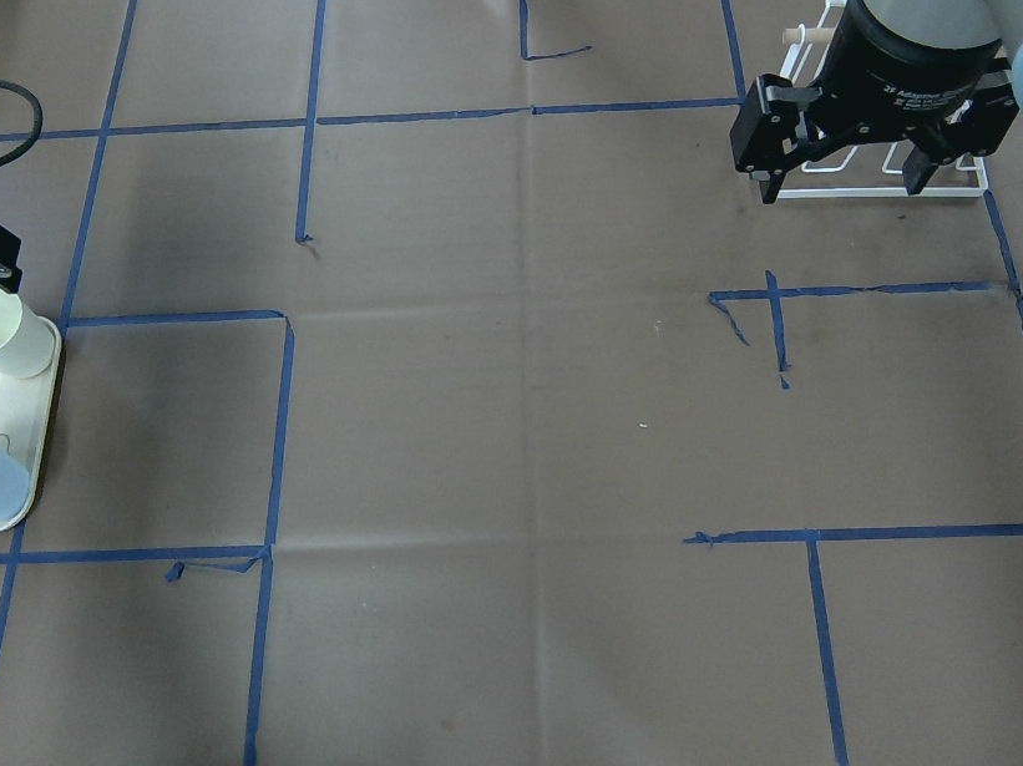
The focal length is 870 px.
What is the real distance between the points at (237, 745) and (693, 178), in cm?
69.6
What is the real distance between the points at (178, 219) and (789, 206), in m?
0.656
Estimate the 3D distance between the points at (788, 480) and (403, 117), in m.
0.565
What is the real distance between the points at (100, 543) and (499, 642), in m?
0.380
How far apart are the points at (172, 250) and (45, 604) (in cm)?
36.9
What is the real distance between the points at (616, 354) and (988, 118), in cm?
43.3
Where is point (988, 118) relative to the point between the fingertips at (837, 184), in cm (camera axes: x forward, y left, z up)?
-8.3, -5.3, 2.4
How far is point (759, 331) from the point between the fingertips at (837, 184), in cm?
31.2
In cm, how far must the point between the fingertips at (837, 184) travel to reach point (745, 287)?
31.6
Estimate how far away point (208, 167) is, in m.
0.983
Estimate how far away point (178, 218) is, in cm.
95.1
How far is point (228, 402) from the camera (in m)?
0.860
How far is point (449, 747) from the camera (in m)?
0.721
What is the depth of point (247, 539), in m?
0.801
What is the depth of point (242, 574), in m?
0.789
